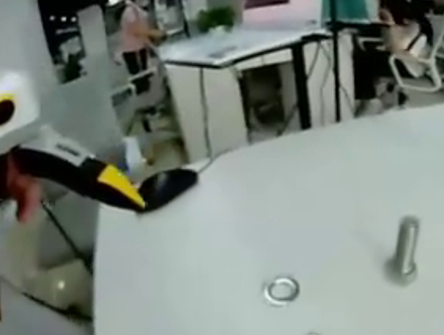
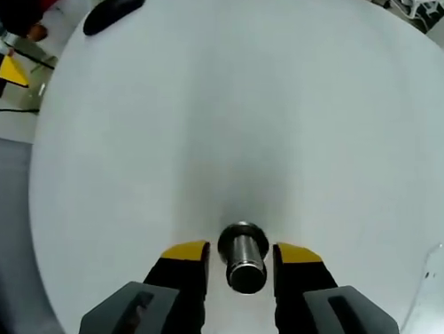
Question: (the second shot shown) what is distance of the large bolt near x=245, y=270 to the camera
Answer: 7.4 cm.

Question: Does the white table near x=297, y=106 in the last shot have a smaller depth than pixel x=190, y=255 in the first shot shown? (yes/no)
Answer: Yes.

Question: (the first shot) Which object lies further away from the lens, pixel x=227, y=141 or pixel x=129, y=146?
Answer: Pixel x=227, y=141.

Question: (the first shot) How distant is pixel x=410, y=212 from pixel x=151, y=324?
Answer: 32.1 cm.

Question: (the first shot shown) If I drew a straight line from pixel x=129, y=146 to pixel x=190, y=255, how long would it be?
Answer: 101.2 cm.

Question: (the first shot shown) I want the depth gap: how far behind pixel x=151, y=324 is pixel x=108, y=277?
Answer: 8.1 cm.

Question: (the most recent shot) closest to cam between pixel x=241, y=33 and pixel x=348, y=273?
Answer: Pixel x=348, y=273.

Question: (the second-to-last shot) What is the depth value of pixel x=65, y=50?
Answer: 323.9 cm.

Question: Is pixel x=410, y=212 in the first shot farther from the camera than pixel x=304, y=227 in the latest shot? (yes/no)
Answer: Yes.

